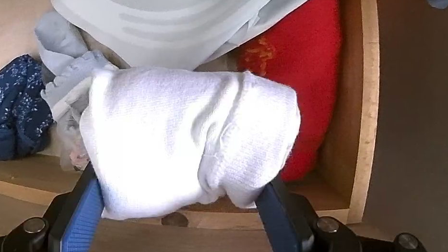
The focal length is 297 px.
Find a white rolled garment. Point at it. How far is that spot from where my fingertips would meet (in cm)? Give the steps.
Where the fingertips would meet: at (182, 170), depth ~ 12.9 cm
White rolled garment: at (188, 141), depth ~ 8.9 cm
Ahead = object depth - fingertip depth = 8.9 - 12.9 = -4.0 cm
Right of the fingertips ~ 0.1 cm
Down from the fingertips ~ -2.1 cm
Total distance = sqrt(ahead**2 + right**2 + down**2) = sqrt((-4.0)**2 + 0.1**2 + (-2.1)**2) = 4.5 cm
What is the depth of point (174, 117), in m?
0.090
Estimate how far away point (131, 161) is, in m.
0.090
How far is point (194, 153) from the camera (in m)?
0.089
